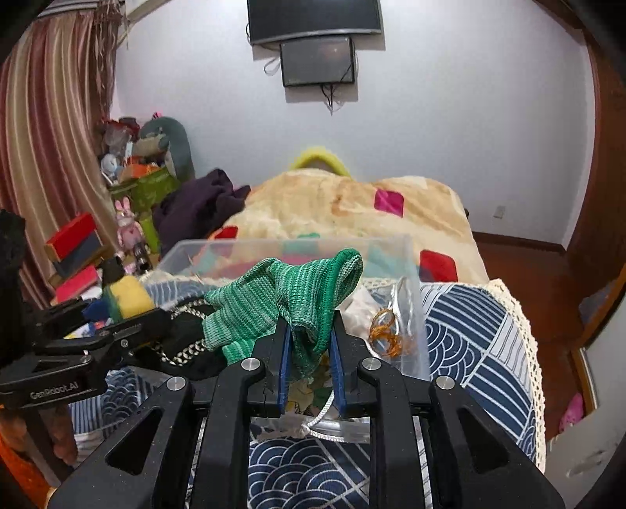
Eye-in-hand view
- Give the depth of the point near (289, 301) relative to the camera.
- 0.111 meters.
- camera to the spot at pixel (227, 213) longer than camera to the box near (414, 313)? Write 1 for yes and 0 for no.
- 1
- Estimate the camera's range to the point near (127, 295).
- 0.127 meters.
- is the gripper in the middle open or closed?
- it's partly open, with the fabric between its fingers.
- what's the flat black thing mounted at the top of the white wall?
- it looks like a tv or monitor screen.
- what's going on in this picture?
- a black robot gripper is holding a green striped knitted cloth item over a clear plastic bin in a cluttered room.
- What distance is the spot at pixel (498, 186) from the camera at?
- 1.176 meters.
